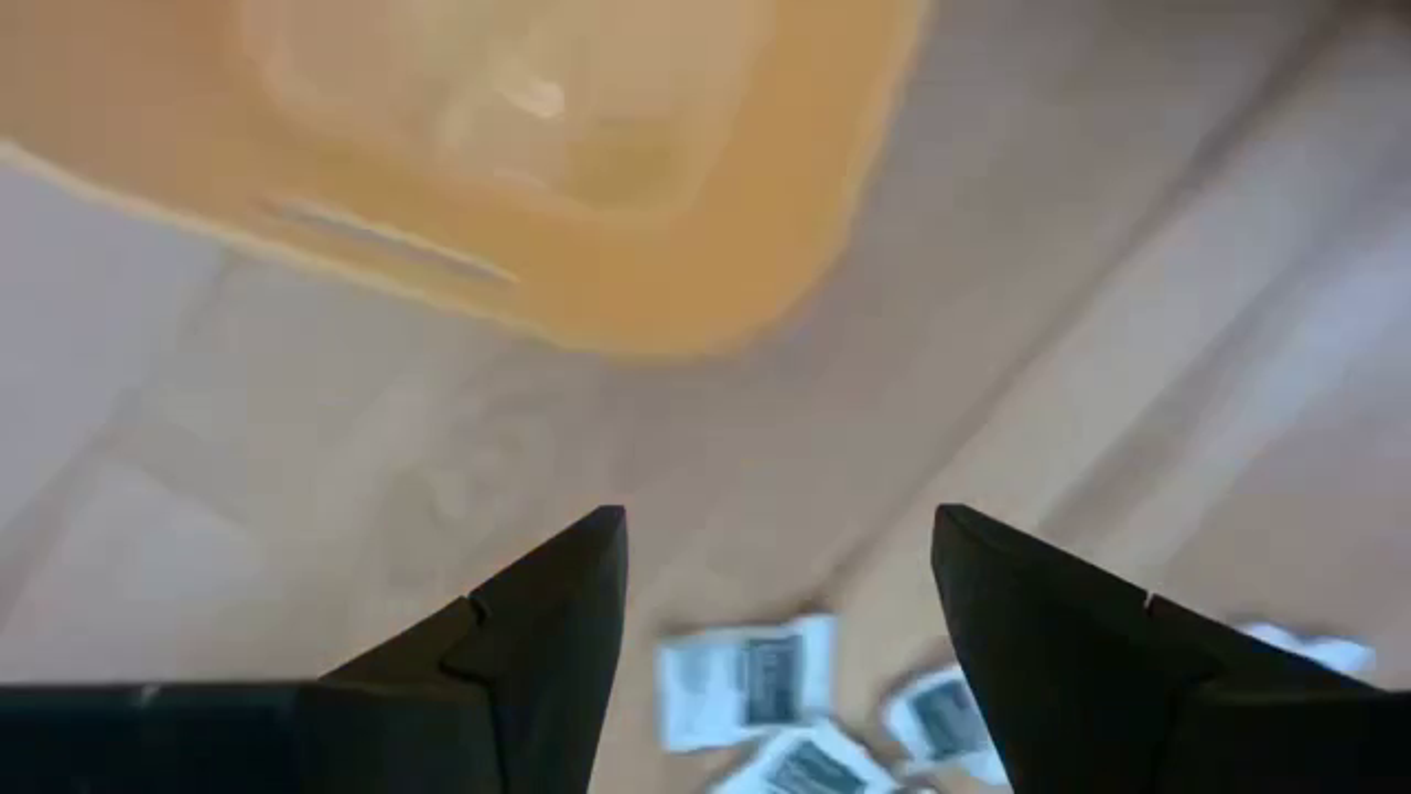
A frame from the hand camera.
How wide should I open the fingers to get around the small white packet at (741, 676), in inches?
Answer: 2.2 in
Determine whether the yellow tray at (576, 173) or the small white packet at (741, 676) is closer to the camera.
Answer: the yellow tray
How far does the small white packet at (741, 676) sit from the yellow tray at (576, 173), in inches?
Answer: 6.3 in
